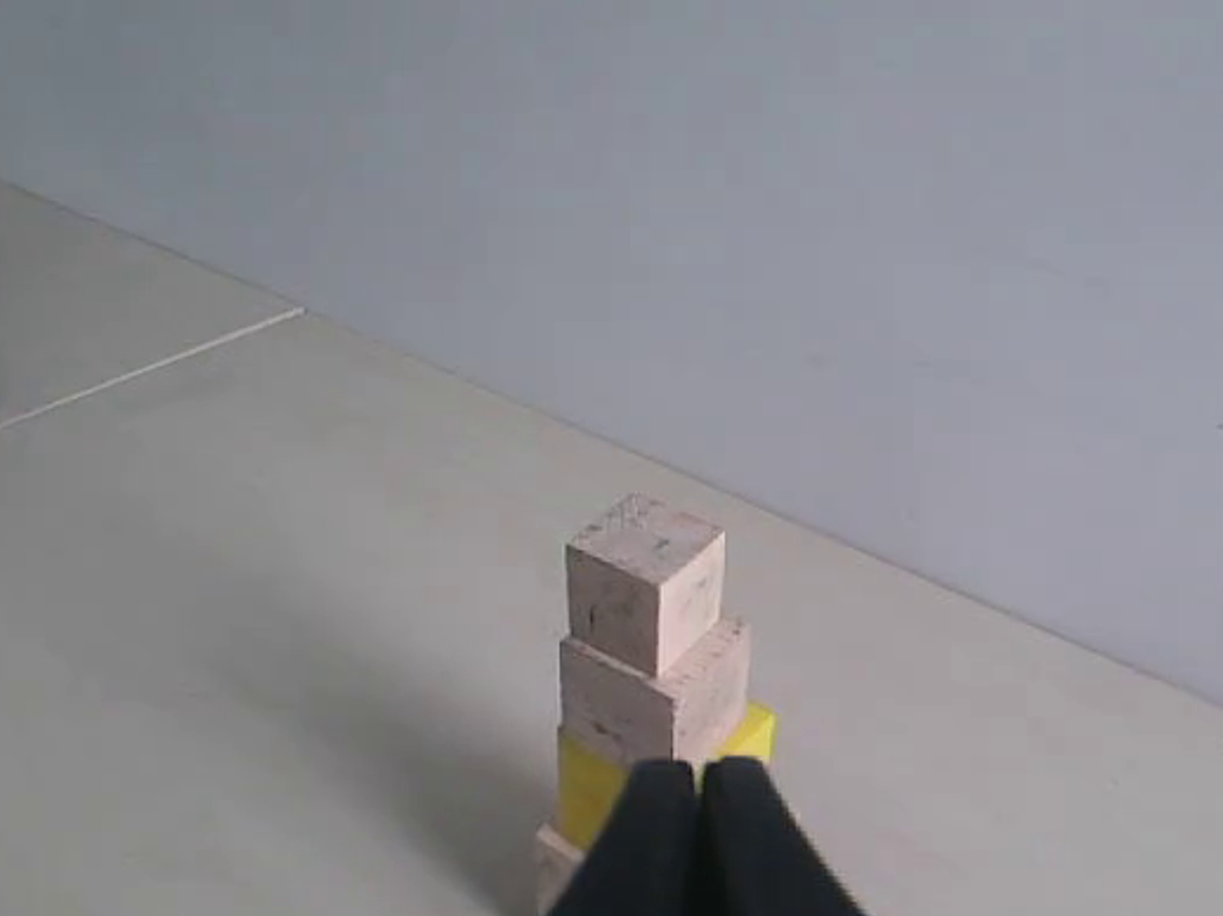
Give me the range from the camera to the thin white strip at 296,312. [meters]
1.058 m.
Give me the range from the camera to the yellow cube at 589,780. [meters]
0.444 m.
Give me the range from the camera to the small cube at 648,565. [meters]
0.397 m.
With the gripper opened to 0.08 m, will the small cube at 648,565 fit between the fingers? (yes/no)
Yes.
